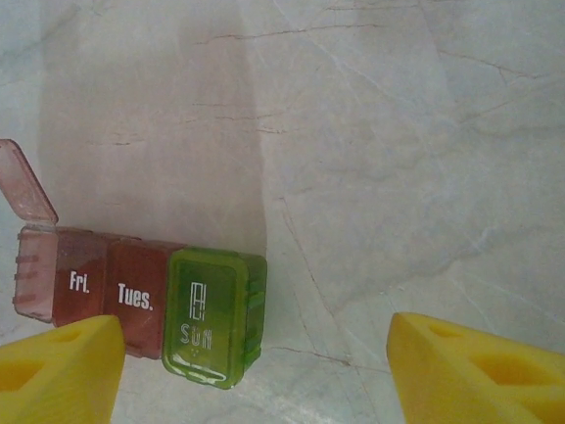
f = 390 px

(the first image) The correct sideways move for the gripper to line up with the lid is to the left.
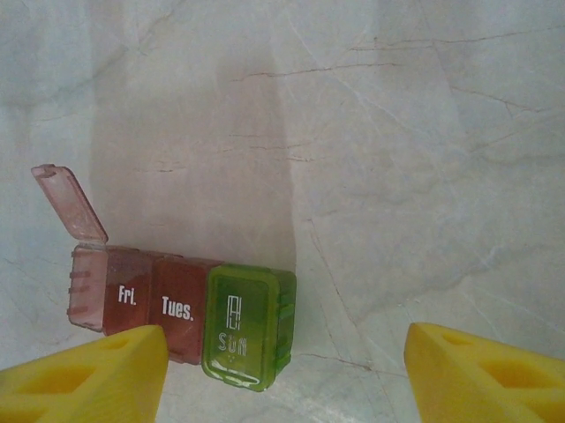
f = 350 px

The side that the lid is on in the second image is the left.
